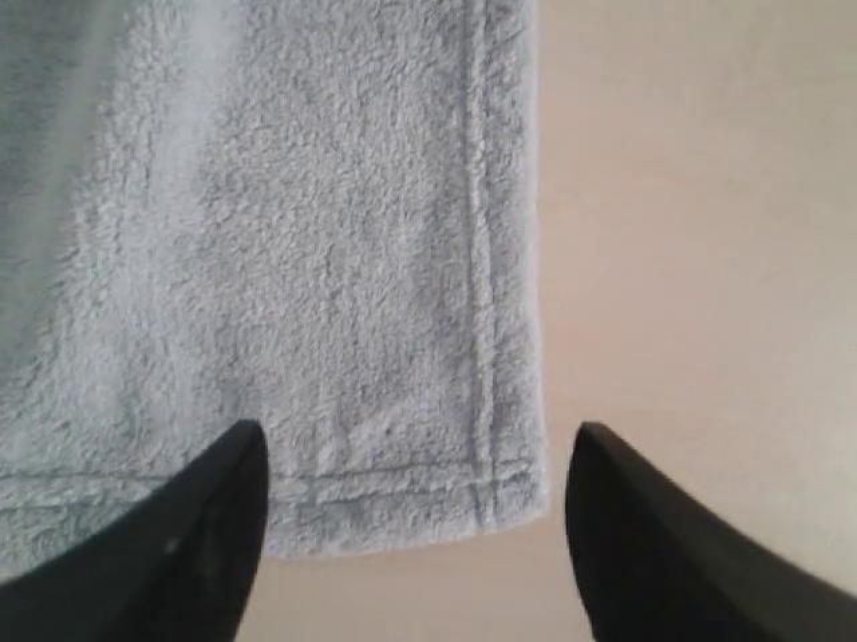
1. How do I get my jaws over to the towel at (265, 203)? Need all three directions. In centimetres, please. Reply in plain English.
Approximately 4.4 centimeters to the left, 3.0 centimeters up and 8.3 centimeters forward.
